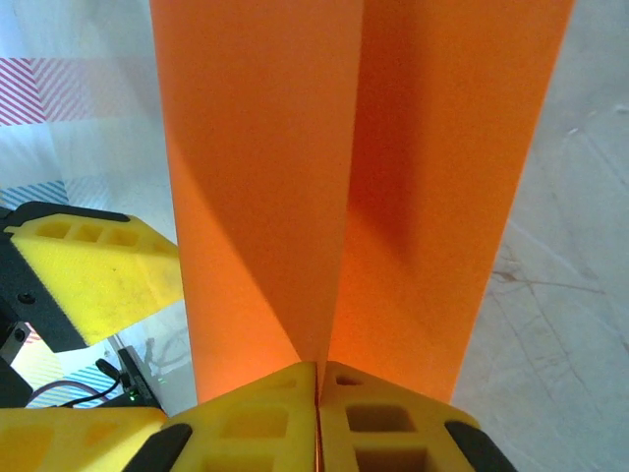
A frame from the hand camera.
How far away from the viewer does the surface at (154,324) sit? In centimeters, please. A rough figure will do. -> 32 centimeters
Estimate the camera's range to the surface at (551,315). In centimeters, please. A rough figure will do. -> 7 centimeters
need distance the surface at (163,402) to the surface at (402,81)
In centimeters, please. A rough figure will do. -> 41 centimeters
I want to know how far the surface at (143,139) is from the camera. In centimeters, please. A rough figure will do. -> 21 centimeters
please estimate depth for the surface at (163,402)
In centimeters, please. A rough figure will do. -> 38 centimeters
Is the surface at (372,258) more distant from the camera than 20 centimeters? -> no
